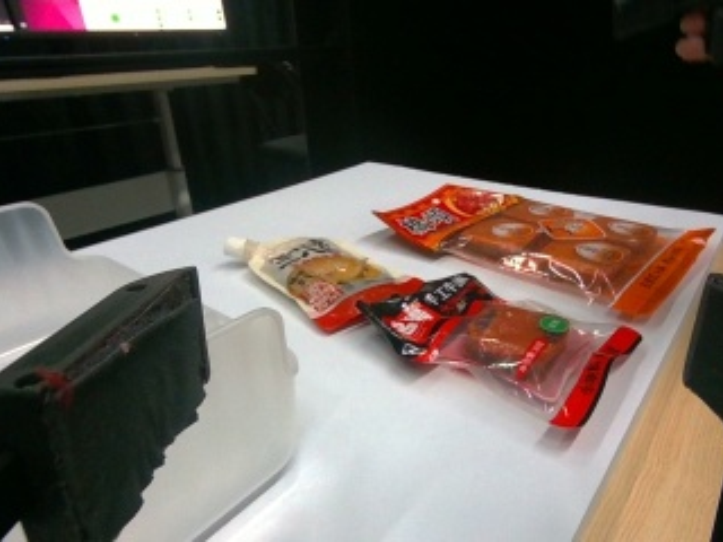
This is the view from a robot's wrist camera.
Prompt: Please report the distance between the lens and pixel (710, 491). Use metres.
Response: 0.221 metres

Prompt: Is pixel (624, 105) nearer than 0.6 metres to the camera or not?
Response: No

